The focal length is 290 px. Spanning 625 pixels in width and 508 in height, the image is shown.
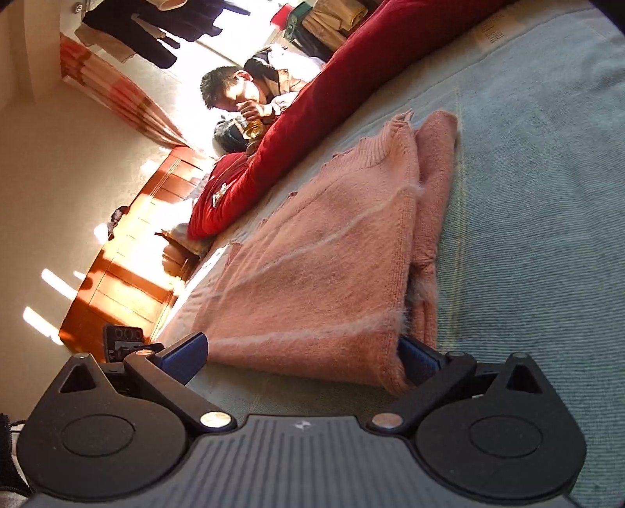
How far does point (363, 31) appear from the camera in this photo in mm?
408

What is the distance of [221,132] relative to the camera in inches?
73.74

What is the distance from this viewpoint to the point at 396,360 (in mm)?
109

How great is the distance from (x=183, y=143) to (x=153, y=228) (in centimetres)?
64.1

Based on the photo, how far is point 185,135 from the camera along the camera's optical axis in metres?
1.747

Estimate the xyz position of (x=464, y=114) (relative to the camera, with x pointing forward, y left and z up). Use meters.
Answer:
(0.215, -0.153, 0.145)

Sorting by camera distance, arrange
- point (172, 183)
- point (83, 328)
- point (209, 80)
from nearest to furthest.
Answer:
1. point (209, 80)
2. point (83, 328)
3. point (172, 183)

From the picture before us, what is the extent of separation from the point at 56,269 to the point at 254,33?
2.274m

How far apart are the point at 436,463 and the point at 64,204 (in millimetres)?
1967

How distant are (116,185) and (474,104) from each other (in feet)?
6.111

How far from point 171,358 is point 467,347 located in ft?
0.427

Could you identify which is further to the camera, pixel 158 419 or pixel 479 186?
pixel 479 186

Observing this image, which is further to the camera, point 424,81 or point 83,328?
point 83,328

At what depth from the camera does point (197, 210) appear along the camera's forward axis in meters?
1.383

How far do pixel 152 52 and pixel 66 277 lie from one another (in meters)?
1.398

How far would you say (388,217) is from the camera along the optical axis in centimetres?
18.2

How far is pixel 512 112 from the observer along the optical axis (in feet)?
0.529

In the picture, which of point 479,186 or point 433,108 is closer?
point 479,186

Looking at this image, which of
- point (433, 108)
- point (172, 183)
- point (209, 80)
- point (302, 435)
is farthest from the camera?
point (172, 183)

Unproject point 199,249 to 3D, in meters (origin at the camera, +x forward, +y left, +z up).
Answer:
(1.407, 0.517, 0.094)

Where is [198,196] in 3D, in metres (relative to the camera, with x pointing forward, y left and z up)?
(1.573, 0.596, 0.416)

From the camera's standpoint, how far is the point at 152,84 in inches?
68.19

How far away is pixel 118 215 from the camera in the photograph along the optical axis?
1.459 meters
